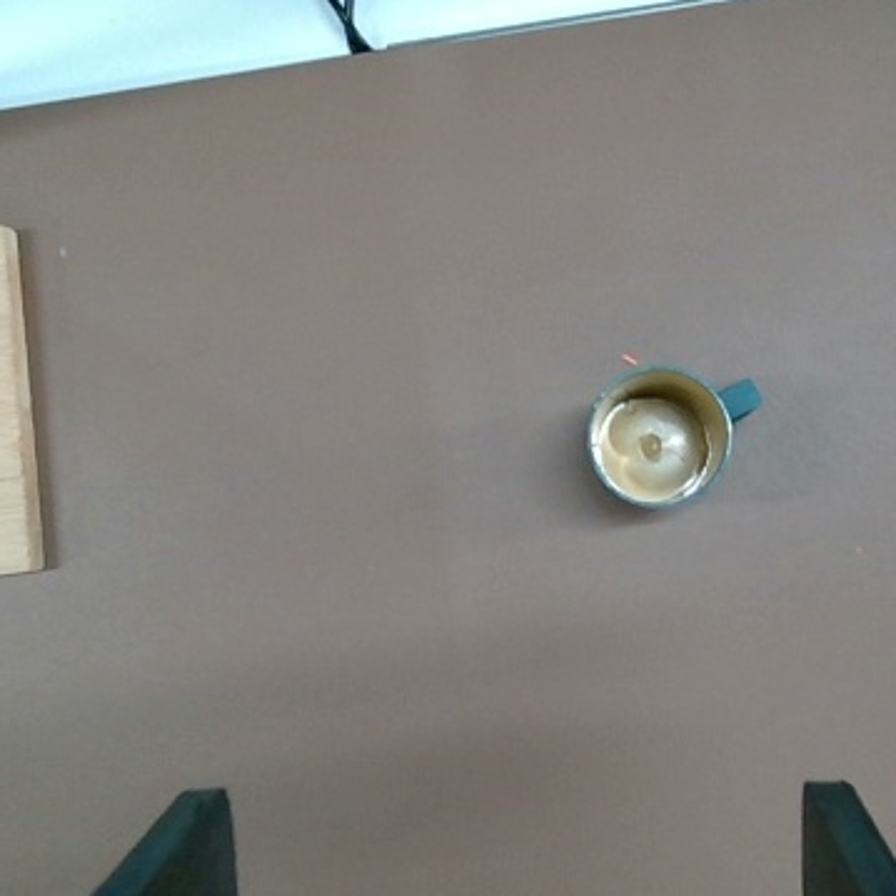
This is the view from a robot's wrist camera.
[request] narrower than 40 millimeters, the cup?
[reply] no
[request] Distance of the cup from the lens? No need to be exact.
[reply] approximately 625 millimeters
